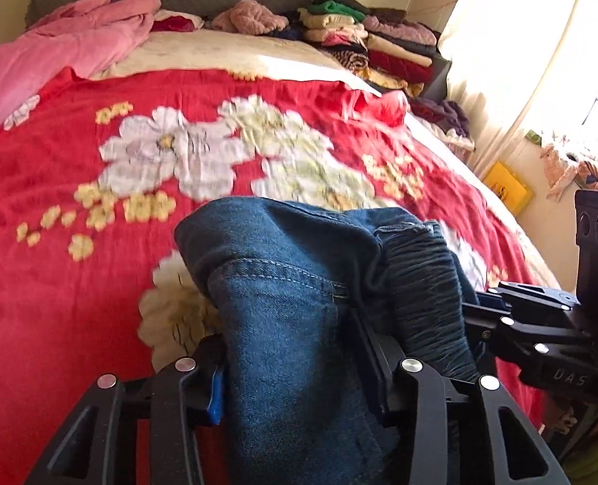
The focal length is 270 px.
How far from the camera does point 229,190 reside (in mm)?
224

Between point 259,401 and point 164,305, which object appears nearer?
point 259,401

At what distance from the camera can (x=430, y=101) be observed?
140.4 centimetres

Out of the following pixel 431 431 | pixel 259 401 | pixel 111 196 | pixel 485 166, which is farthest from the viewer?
pixel 485 166

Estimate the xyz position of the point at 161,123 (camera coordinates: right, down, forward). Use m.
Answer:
(-0.155, -0.137, 0.260)

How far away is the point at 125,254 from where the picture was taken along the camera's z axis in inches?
6.32

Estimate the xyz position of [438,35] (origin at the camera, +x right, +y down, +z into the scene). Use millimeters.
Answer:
(1025, -1532, 1366)

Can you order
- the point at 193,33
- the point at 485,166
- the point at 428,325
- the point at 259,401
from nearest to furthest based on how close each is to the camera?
the point at 259,401
the point at 428,325
the point at 193,33
the point at 485,166

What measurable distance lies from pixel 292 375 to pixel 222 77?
461mm

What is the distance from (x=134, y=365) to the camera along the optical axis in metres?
0.118

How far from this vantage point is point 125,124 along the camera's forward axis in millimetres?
236

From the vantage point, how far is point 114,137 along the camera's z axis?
0.226 m

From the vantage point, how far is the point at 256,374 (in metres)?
0.082

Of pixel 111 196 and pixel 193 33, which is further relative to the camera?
pixel 193 33

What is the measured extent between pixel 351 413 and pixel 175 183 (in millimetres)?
212

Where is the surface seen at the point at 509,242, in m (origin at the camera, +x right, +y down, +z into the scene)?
(0.319, -0.002, 0.324)

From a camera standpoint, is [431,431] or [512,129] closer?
[431,431]

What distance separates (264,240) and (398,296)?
6.0 centimetres

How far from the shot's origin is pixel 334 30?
124.8 centimetres

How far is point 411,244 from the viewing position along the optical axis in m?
0.111

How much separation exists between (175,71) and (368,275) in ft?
1.567

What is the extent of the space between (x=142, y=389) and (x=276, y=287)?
0.060 metres

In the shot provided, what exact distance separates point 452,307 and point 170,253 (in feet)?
0.561
